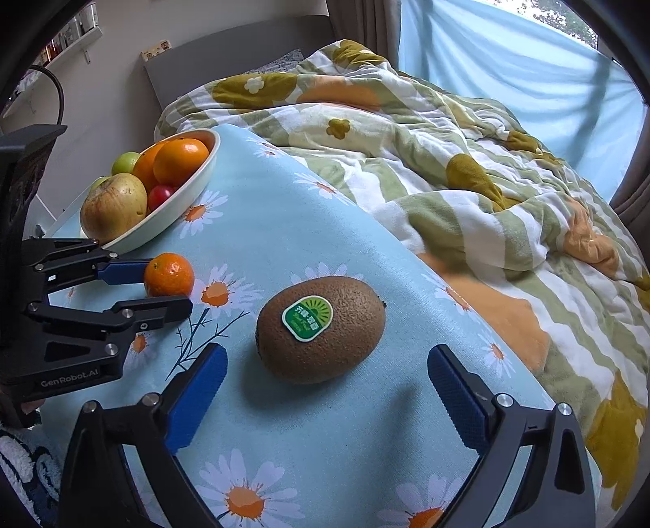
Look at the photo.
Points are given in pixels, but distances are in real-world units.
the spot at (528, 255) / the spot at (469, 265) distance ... 13.1cm
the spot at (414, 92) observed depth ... 57.2cm
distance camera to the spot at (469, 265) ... 33.4cm
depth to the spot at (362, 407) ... 11.4cm
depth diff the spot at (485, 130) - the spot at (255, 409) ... 46.8cm
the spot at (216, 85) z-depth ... 67.6cm
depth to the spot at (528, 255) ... 32.2cm
